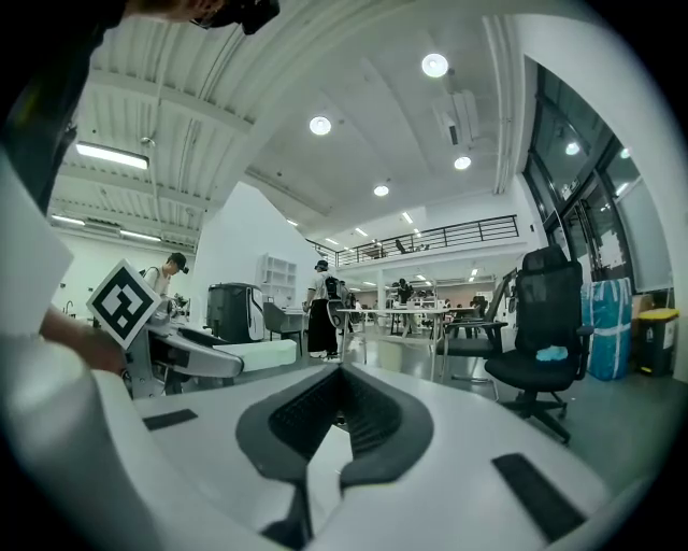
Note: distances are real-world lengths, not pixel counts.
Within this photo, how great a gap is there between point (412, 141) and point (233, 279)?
5.787m

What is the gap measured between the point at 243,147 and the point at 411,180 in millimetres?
5796

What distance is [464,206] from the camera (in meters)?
4.768

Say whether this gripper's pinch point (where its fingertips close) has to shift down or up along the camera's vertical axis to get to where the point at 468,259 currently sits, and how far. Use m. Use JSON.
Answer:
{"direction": "up", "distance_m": 0.745}

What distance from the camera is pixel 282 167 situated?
191.26 inches

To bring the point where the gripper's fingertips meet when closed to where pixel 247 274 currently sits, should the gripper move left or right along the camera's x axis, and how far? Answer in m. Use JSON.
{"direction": "left", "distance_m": 1.839}

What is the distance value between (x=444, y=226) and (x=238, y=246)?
638.7cm

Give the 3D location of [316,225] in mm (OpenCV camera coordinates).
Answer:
(-1421, -2899, 8096)

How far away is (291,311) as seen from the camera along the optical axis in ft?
10.981

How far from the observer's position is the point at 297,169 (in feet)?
16.472

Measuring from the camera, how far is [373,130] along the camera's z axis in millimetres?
3553

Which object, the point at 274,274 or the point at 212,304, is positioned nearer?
the point at 212,304

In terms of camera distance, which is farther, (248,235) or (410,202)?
(410,202)

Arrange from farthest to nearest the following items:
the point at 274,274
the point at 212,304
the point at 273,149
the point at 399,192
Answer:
1. the point at 399,192
2. the point at 273,149
3. the point at 274,274
4. the point at 212,304

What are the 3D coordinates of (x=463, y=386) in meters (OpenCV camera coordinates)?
(1.092, 0.961, 1.120)

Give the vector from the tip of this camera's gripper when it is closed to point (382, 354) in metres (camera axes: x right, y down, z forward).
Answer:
(0.442, 0.781, 1.622)

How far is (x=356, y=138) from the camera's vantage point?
3.851 m

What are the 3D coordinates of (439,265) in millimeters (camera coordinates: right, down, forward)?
(3302, -556, 5142)

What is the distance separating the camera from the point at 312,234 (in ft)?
26.513

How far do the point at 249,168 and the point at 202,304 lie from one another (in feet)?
18.082

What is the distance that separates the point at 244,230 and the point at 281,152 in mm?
3493

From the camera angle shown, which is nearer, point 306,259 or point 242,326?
point 242,326

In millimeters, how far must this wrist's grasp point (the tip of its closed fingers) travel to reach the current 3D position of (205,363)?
155

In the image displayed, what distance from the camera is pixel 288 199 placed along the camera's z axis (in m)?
6.420

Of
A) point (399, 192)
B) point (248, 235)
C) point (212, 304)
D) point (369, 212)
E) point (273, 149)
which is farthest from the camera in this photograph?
point (369, 212)

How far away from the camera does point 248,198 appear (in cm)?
293.7

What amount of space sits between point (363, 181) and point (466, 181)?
12.214ft
